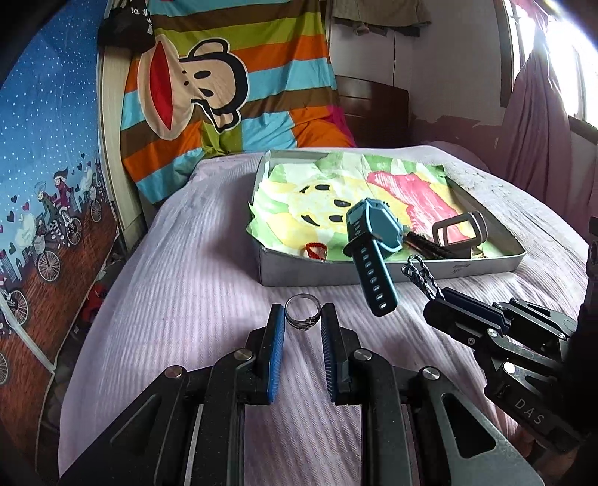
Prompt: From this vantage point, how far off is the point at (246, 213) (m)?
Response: 0.24 m

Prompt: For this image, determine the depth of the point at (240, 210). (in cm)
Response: 24 cm

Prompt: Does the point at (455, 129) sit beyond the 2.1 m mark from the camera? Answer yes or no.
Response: no

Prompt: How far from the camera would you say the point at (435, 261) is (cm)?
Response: 17 cm

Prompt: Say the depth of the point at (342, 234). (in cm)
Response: 23 cm

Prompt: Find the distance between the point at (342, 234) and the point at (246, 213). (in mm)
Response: 103 mm

